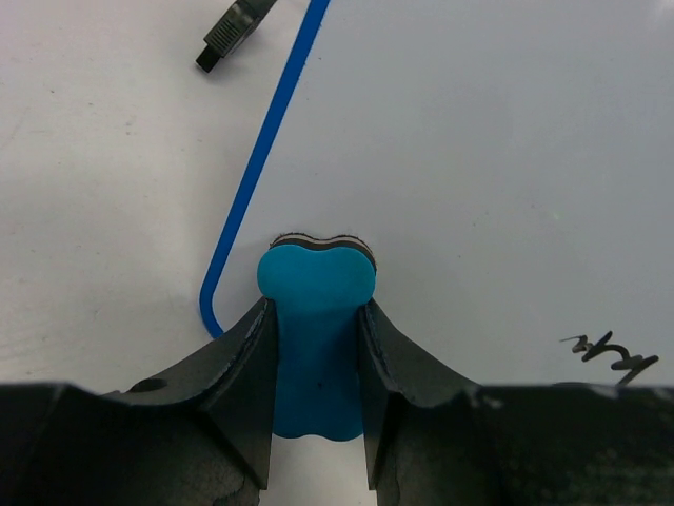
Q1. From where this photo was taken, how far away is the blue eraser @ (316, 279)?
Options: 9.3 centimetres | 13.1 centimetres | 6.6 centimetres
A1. 13.1 centimetres

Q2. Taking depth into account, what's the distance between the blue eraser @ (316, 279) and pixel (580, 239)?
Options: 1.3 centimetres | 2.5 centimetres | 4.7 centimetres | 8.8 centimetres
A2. 8.8 centimetres

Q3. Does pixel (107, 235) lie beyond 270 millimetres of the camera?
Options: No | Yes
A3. No

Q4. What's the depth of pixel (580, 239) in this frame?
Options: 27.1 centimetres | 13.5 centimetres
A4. 13.5 centimetres

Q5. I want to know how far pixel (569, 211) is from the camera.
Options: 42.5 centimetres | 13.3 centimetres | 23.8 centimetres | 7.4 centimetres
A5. 13.3 centimetres

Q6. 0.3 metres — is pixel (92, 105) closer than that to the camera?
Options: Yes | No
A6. Yes

